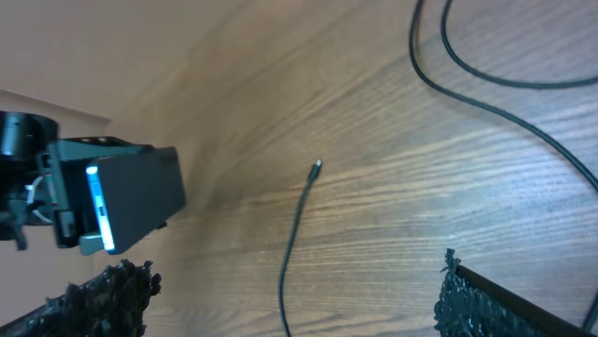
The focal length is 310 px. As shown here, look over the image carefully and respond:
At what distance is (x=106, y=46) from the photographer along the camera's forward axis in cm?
65.7

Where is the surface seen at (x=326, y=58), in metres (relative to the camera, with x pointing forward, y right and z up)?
(0.424, 0.039, 0.152)

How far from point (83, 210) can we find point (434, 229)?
14.15 inches

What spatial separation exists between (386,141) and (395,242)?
11.2 centimetres

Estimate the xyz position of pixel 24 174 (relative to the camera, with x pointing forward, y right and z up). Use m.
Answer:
(0.334, -0.304, -0.006)

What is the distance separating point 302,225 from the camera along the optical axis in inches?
15.98

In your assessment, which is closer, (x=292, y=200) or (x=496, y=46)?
(x=496, y=46)

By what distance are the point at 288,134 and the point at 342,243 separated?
0.18 m

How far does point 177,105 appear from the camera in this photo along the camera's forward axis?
68.7 cm

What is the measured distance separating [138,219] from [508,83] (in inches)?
14.07

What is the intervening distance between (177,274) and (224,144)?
0.26 meters

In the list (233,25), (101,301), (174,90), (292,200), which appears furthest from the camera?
(174,90)

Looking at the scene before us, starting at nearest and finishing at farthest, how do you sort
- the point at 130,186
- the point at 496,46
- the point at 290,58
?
the point at 130,186 → the point at 496,46 → the point at 290,58

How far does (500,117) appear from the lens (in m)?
0.28

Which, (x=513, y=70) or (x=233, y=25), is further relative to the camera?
(x=233, y=25)

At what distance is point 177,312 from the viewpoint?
21.95 inches

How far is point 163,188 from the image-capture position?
325 millimetres

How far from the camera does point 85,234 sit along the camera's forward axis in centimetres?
30.4

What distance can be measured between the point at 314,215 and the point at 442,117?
0.621 feet

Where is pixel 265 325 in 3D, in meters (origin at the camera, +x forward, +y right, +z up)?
(0.420, -0.046, -0.216)

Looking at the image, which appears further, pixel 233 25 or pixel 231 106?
pixel 233 25

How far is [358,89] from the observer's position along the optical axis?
382 mm

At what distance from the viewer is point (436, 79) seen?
1.058 ft
